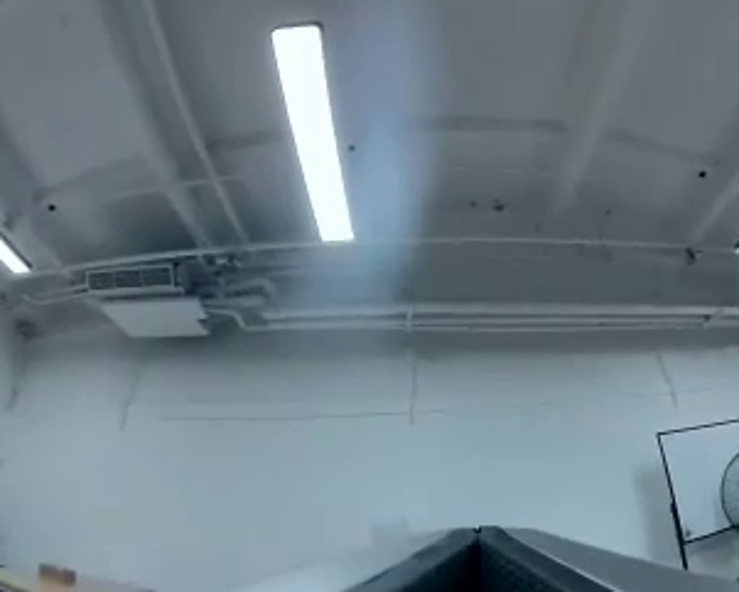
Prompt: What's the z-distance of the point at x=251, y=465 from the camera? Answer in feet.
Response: 9.1 ft

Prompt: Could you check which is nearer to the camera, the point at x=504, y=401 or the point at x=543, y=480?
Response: the point at x=543, y=480

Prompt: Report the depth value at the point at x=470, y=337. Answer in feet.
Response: 10.5 ft

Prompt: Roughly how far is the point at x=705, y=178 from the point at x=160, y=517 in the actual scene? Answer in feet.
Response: 18.1 ft

